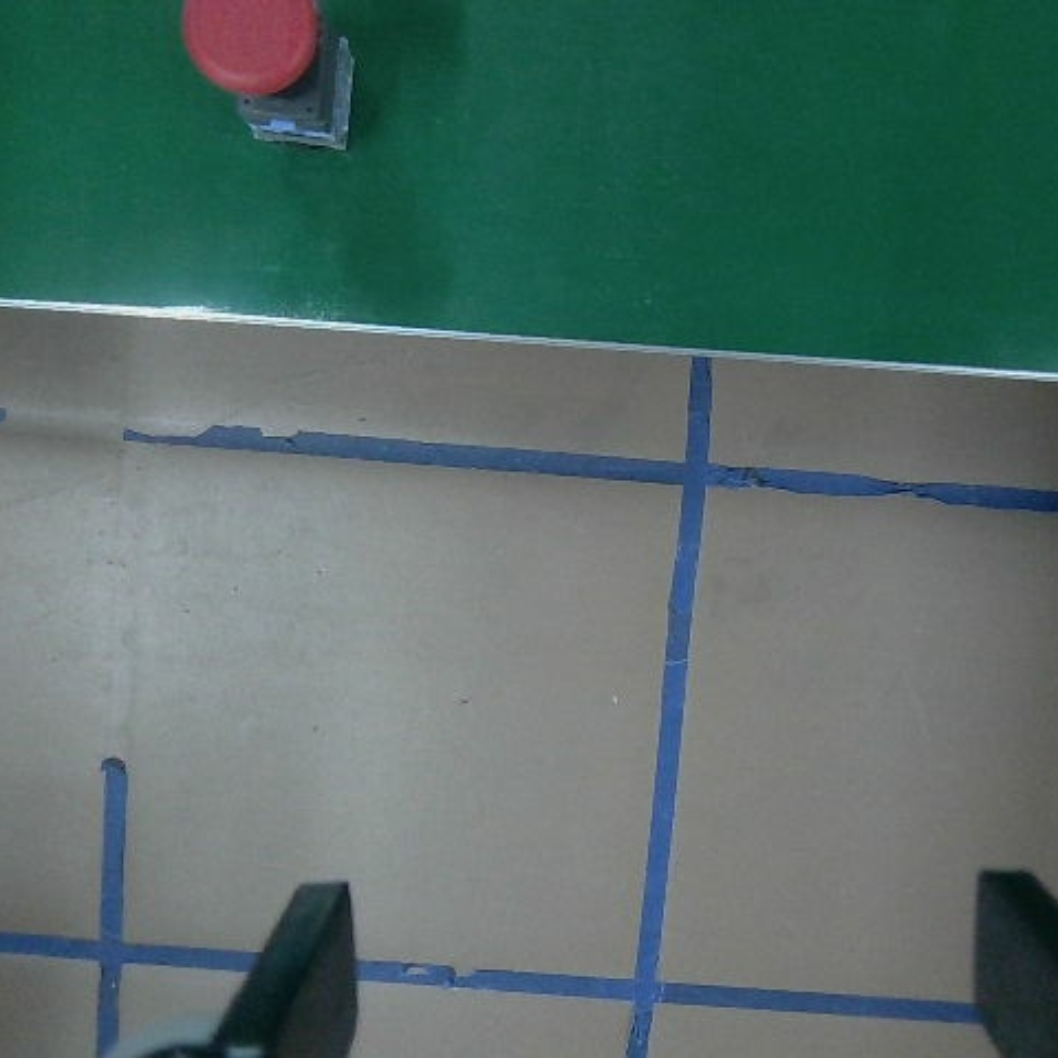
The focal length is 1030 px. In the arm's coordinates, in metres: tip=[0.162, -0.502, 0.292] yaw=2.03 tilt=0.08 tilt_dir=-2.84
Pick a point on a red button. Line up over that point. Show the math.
Red button: pixel (252, 45)
Going straight down, the gripper lands at: (603, 638)
Error right in the image: about -0.102 m
Error up in the image: about 0.198 m
Image right, in the arm's axes = (cos(yaw), sin(yaw)) = (cos(2.03), sin(2.03)) = (-0.443, 0.896)
Image up, in the arm's axes = (-sin(yaw), cos(yaw)) = (-0.896, -0.443)
Move = error right * image right + error up * image up = -0.102 * (-0.443, 0.896) + 0.198 * (-0.896, -0.443) = (-0.132, -0.179) m
Target = tip + move = (0.162, -0.502) + (-0.132, -0.179) = (0.030, -0.681) m
Distance to move = sqrt((-0.132)^2 + (-0.179)^2) = 0.222 m
Lined up before moving (within 0.02 m)? 0.222 >= 0.02, so no
